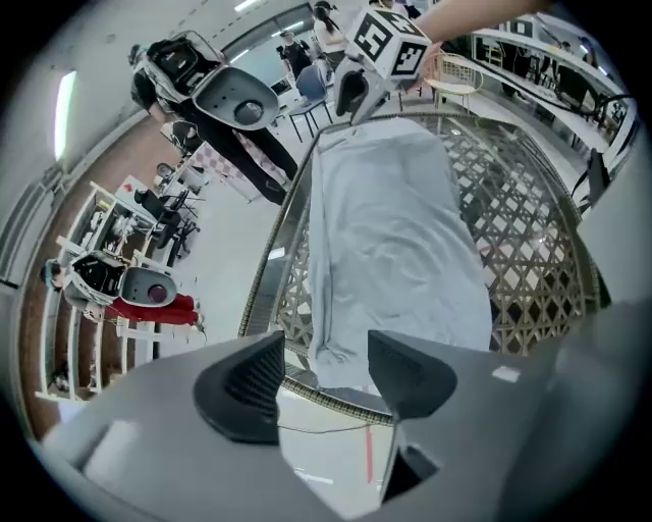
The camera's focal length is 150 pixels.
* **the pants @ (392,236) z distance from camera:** 211 mm
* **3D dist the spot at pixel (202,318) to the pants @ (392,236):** 1916 mm
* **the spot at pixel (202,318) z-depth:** 1313 mm
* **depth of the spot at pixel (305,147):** 1784 mm
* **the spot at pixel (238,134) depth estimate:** 871 mm
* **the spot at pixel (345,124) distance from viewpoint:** 362 mm
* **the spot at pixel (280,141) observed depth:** 2194 mm
